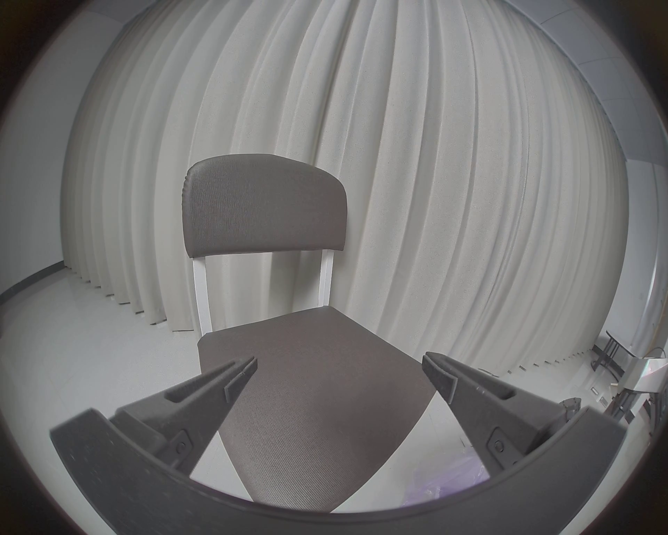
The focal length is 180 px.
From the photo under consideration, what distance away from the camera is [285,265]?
628mm

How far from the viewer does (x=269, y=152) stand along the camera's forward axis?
54.1cm

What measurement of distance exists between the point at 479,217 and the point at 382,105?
0.550m

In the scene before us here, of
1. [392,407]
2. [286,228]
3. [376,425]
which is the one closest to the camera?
[376,425]

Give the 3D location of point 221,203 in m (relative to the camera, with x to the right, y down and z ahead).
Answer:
(-0.206, -0.117, 0.286)

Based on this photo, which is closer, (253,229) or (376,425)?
(376,425)

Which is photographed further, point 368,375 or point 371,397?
point 368,375

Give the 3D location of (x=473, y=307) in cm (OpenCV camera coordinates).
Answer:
(57.6, 16.1, 62.3)

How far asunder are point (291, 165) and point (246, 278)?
471mm

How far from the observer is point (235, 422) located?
17.9 cm

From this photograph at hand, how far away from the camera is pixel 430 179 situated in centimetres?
56.8

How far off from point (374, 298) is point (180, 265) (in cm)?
84.4

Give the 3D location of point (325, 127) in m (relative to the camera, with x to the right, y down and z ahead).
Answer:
(-0.029, -0.500, 0.540)

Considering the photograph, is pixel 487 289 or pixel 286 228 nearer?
pixel 286 228

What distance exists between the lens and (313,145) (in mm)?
533

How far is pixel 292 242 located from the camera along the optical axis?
0.405 meters

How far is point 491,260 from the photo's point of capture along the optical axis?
56.2cm

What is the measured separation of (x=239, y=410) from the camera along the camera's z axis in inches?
7.83

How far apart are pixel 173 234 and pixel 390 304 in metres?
0.939

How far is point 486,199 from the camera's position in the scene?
53.2 centimetres

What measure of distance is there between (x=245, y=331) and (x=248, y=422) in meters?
0.213

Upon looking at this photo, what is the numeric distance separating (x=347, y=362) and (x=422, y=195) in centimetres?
56.5

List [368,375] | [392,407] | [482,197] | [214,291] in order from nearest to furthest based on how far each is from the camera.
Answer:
1. [392,407]
2. [368,375]
3. [482,197]
4. [214,291]
